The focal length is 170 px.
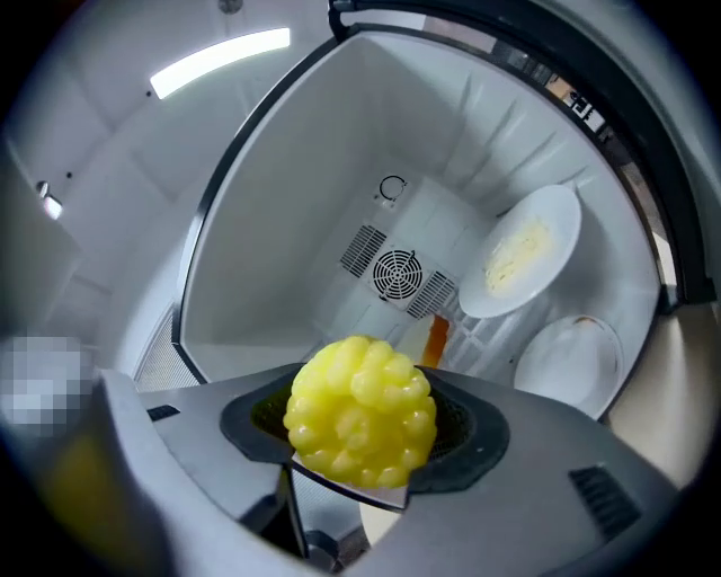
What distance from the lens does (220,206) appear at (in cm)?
9.7

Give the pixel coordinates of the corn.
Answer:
(361, 411)

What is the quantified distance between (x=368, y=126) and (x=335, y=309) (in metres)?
0.280

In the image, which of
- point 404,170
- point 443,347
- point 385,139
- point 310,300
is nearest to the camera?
point 443,347

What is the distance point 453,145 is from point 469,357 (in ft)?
0.727

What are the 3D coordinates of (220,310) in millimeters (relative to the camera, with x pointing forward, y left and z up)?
(149, 154, -28)

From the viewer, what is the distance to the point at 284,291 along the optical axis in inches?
9.63

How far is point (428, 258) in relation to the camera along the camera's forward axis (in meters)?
0.257

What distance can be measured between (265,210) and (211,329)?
0.141m

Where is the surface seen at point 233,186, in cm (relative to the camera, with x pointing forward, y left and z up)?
(9.7, 9.6, 7.3)

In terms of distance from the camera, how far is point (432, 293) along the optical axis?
0.864 ft

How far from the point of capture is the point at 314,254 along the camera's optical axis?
266 mm

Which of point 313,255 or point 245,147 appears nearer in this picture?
point 245,147

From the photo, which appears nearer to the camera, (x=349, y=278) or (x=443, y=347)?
(x=443, y=347)

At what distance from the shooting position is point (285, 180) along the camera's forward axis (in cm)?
13.4

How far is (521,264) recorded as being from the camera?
10.5 centimetres

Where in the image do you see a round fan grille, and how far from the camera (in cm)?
(397, 274), 26.7 cm

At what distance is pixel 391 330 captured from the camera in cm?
28.8

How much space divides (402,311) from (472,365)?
0.167 metres
